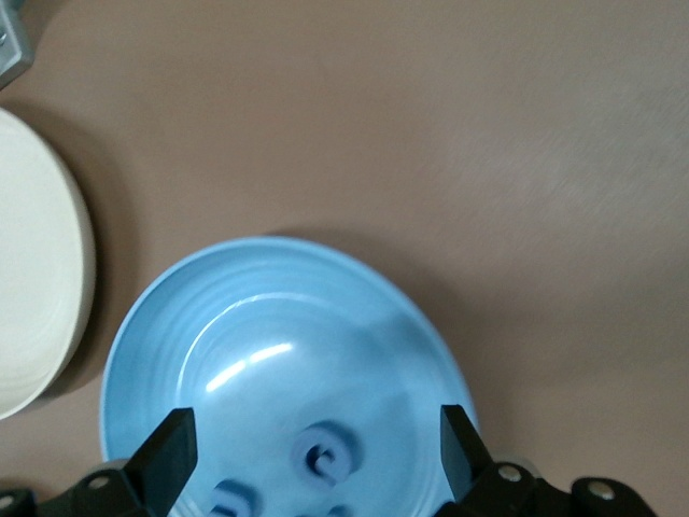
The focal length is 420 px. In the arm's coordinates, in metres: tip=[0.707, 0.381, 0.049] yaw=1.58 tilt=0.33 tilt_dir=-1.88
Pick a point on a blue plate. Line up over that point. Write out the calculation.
Blue plate: at (314, 376)
Going straight down, the gripper lands at: (352, 379)
Gap right in the picture ~ -0.020 m
Gap up in the picture ~ 0.000 m
Picture right, in the arm's axes = (cos(yaw), sin(yaw)) = (cos(1.58), sin(1.58)) = (-0.009, 1.000)
Picture up, in the arm's axes = (-sin(yaw), cos(yaw)) = (-1.000, -0.009)
Move = gap right * picture right + gap up * picture up = -0.020 * (-0.009, 1.000) + 0.000 * (-1.000, -0.009) = (0.000, -0.020) m
Target = tip + move = (0.707, 0.381) + (0.000, -0.020) = (0.707, 0.361) m
Distance to move = sqrt(0.000**2 + (-0.020)**2) = 0.02000 m
Lined up before moving (within 0.02 m)? 0.02000 >= 0.02, so no
